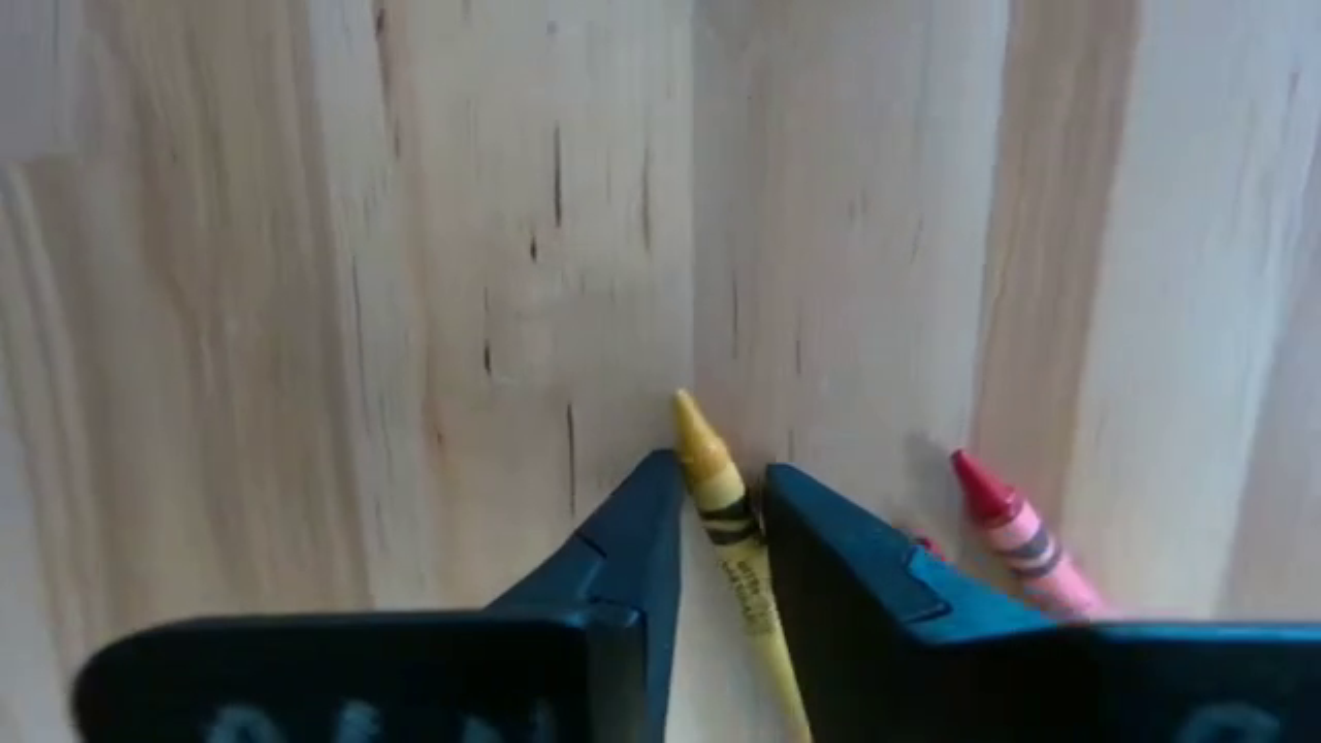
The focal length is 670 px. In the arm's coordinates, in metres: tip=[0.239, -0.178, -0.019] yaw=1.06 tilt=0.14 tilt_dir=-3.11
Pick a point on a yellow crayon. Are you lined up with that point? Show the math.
Yellow crayon: pixel (727, 541)
Where the gripper would land: (739, 486)
Gap right in the picture ≈ -0.002 m
Gap up in the picture ≈ -0.005 m
Picture right, in the arm's axes = (cos(yaw), sin(yaw)) = (cos(1.06), sin(1.06)) = (0.489, 0.872)
Picture up, in the arm's axes = (-sin(yaw), cos(yaw)) = (-0.872, 0.489)
Move = gap right * picture right + gap up * picture up = -0.002 * (0.489, 0.872) + (-0.005) * (-0.872, 0.489) = (0.003, -0.004) m
Target = tip + move = (0.239, -0.178) + (0.003, -0.004) = (0.242, -0.182) m
Distance to move = sqrt(0.003^2 + (-0.004)^2) = 0.005 m
Lined up (within 0.02 m)? 0.005 < 0.02, so yes
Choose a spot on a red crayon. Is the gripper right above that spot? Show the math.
Red crayon: pixel (1006, 523)
Where the gripper would land: (739, 486)
Gap right in the picture ≈ 0.036 m
Gap up in the picture ≈ 0.002 m
Picture right, in the arm's axes = (cos(yaw), sin(yaw)) = (cos(1.06), sin(1.06)) = (0.489, 0.872)
Picture up, in the arm's axes = (-sin(yaw), cos(yaw)) = (-0.872, 0.489)
Move = gap right * picture right + gap up * picture up = 0.036 * (0.489, 0.872) + 0.002 * (-0.872, 0.489) = (0.016, 0.032) m
Target = tip + move = (0.239, -0.178) + (0.016, 0.032) = (0.255, -0.146) m
Distance to move = sqrt(0.016^2 + 0.032^2) = 0.036 m
Lined up (within 0.02 m)? 0.036 >= 0.02, so no
